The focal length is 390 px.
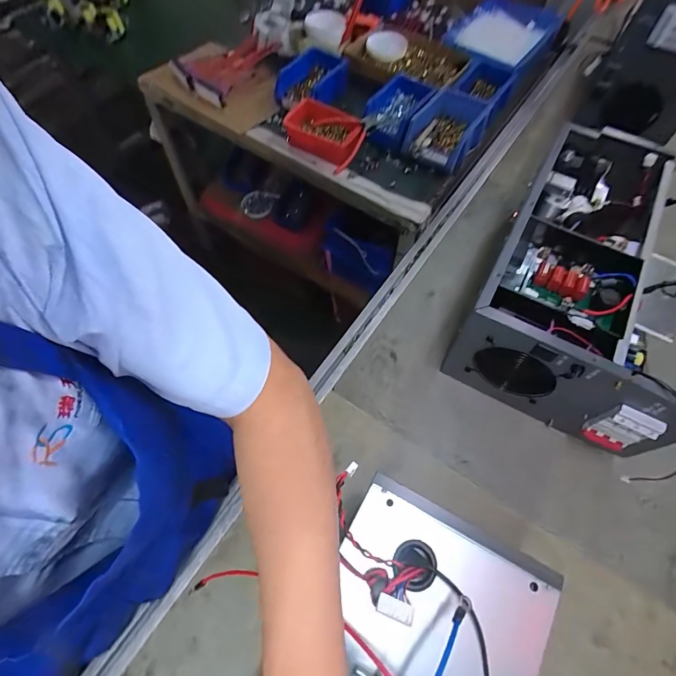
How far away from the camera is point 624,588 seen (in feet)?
1.652

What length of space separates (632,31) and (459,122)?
0.341 m

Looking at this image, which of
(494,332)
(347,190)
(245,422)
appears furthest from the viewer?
(347,190)

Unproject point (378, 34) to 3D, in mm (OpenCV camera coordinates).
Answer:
(100, -726, 948)

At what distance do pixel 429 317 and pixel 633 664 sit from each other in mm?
540

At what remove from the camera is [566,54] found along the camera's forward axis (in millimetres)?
1008

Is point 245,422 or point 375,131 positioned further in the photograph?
point 375,131

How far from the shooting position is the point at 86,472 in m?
0.242

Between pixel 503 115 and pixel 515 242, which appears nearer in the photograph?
pixel 515 242

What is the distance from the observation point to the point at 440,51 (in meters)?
0.919

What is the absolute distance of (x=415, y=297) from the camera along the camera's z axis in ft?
2.375

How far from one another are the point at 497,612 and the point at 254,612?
308mm

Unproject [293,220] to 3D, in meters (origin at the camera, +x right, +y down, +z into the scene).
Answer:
(-0.133, -0.370, 1.256)

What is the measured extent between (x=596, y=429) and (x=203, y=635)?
0.582m

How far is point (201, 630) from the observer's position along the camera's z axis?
50.5 cm

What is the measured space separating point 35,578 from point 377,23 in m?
1.217

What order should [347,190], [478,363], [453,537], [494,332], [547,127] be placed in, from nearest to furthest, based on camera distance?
1. [453,537]
2. [494,332]
3. [478,363]
4. [347,190]
5. [547,127]

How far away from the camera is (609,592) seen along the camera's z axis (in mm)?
500

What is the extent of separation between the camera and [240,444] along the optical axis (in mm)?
285

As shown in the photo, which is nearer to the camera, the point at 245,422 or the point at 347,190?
the point at 245,422

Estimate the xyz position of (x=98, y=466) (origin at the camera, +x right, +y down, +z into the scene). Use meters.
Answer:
(-0.146, 0.079, 0.251)

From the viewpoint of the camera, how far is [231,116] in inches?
35.85

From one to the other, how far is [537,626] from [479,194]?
2.524 ft
